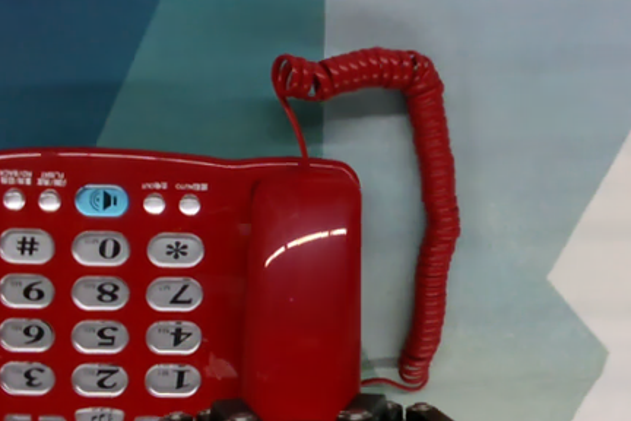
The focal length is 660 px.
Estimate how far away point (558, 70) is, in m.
0.290
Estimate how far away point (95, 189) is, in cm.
26.9
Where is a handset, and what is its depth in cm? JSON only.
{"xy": [300, 382], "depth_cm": 26.8}
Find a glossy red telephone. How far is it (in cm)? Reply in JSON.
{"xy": [167, 263], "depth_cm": 27.3}
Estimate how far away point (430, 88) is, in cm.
27.5
